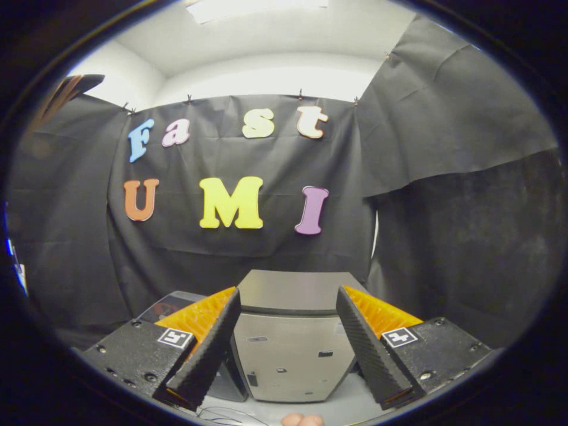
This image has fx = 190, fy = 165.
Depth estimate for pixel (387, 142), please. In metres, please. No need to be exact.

Its depth is about 0.64 m.

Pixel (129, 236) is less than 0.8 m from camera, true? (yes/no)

no

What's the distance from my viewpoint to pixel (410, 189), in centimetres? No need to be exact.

The depth is 61 cm.

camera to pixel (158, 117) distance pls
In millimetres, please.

Somewhere near 1027 mm.

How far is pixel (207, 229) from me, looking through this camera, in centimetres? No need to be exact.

Looks like 102 cm.

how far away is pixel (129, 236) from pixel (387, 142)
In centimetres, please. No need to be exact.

Somewhere around 164 cm.

